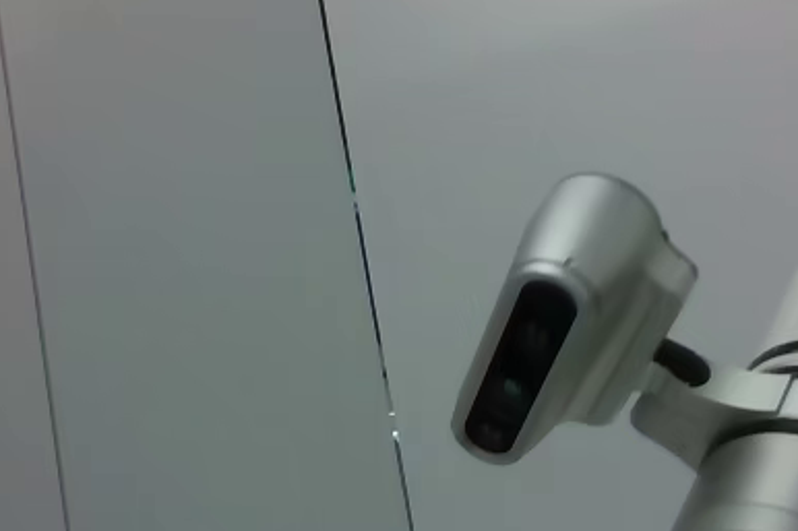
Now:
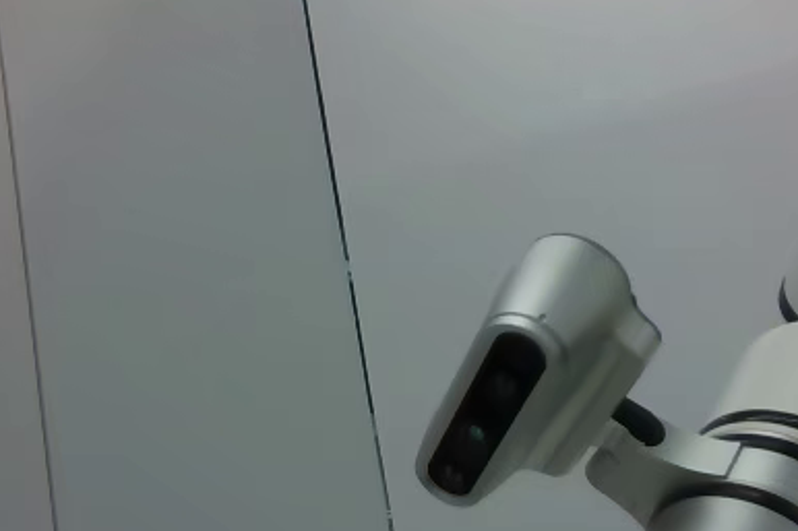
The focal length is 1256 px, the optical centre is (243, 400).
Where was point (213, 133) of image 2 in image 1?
[209, 54]
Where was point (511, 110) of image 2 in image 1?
[519, 28]
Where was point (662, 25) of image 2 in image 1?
out of view
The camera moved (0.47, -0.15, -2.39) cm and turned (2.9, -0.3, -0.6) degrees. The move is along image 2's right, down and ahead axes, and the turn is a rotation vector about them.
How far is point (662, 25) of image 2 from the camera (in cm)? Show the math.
Same point in image 1: out of view, so can't triangulate
Depth by eye ≈ 87.1 cm
